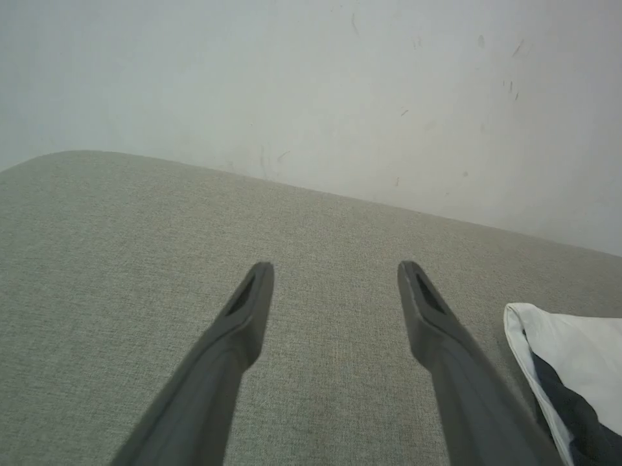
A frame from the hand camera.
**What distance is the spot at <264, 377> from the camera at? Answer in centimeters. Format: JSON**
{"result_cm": 21.4}

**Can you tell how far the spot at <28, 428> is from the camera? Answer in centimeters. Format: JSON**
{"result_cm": 18.3}

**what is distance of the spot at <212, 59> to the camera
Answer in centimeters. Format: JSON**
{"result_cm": 51.9}

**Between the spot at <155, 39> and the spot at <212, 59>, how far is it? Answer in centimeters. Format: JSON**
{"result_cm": 9.1}

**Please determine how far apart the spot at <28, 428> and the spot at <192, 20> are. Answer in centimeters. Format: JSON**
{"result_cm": 52.8}

